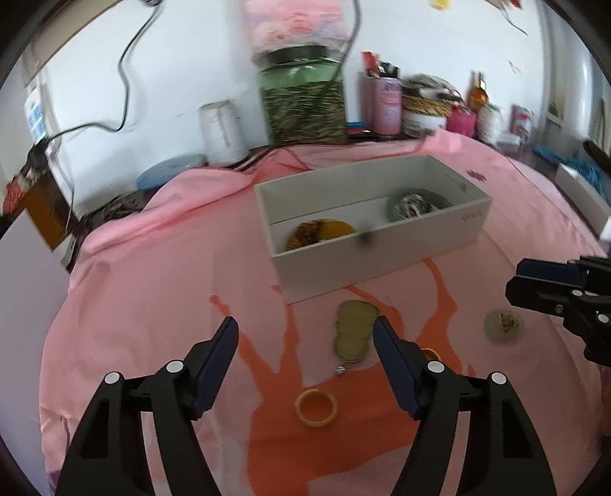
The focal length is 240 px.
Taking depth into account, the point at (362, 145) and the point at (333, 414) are 33.4 cm apart.
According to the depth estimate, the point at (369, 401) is 10.8 cm from the camera.
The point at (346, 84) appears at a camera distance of 35.6 cm.
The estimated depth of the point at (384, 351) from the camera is 9.7 cm.
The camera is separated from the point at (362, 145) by 31.2 cm.
